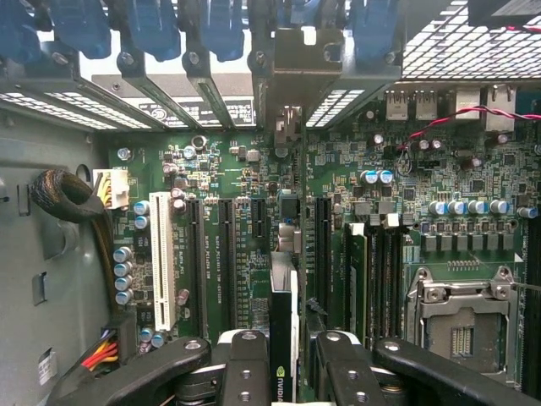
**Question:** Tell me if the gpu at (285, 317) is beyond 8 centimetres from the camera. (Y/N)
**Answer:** Y.

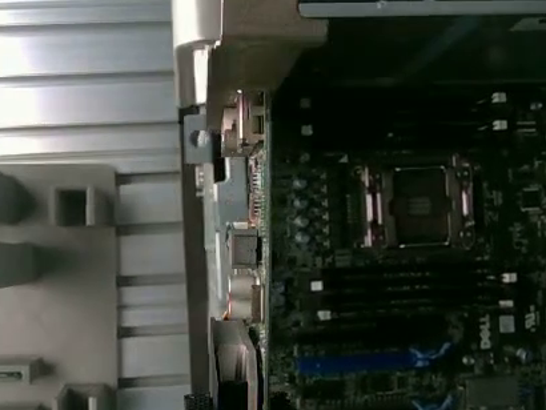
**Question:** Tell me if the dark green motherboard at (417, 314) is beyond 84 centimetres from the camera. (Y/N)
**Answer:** N.

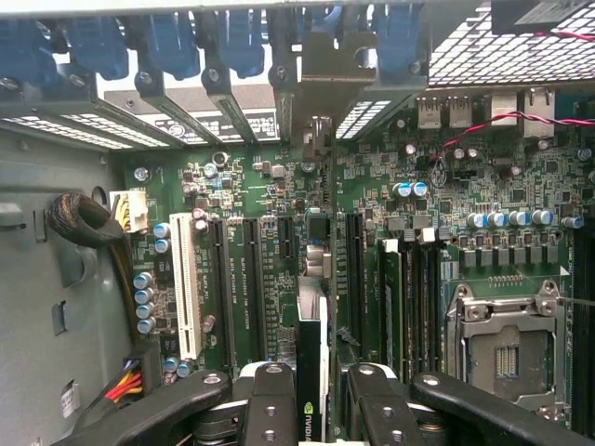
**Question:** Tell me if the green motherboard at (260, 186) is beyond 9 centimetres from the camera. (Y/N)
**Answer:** Y.

